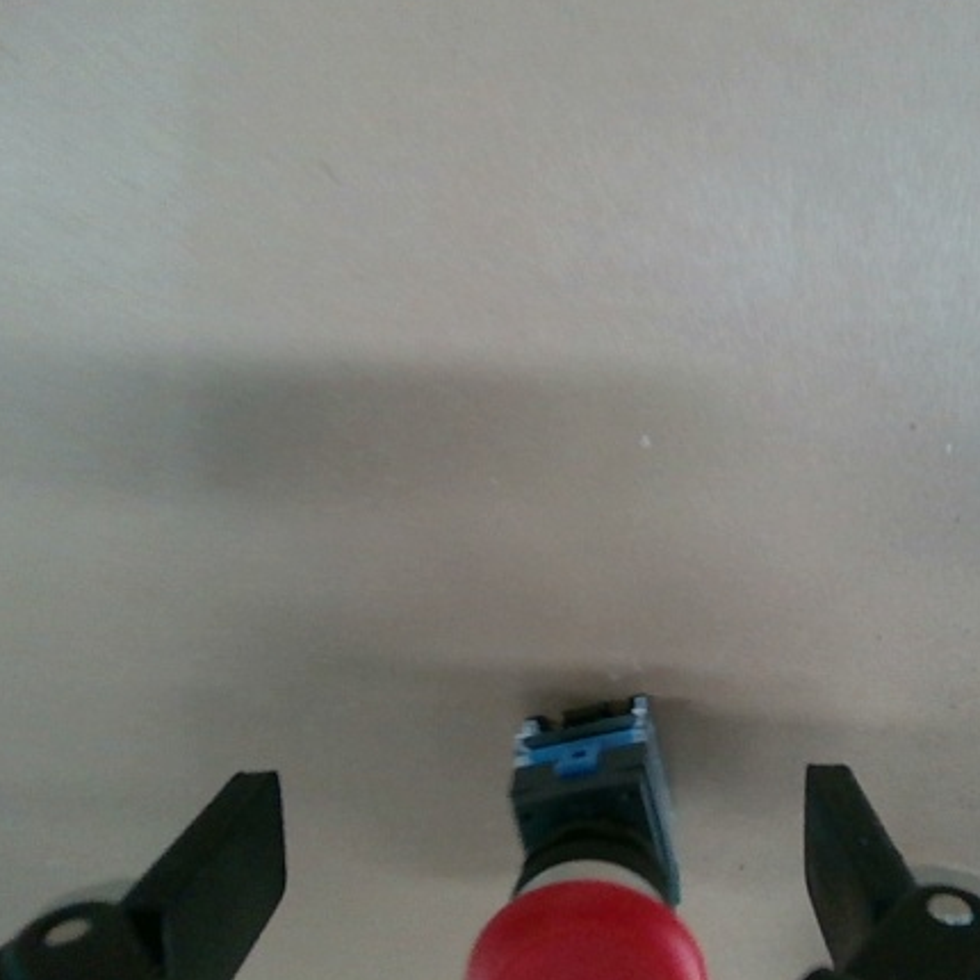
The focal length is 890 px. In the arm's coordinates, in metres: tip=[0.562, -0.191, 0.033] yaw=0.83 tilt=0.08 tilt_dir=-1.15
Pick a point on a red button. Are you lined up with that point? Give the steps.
Red button: pixel (575, 935)
Where the gripper would land: (548, 788)
Offset right in the image ≈ 0.006 m
Offset up in the image ≈ -0.005 m
Image right, in the arm's axes = (cos(yaw), sin(yaw)) = (cos(0.83), sin(0.83)) = (0.675, 0.738)
Image up, in the arm's axes = (-sin(yaw), cos(yaw)) = (-0.738, 0.675)
Move = offset right × image right + offset up × image up = 0.006 × (0.675, 0.738) + (-0.005) × (-0.738, 0.675) = (0.008, 0.001) m
Target = tip + move = (0.562, -0.191) + (0.008, 0.001) = (0.570, -0.190) m
Distance to move = √(0.008² + 0.001²) = 0.008 m
Lined up (within 0.02 m)? 0.008 < 0.02, so yes
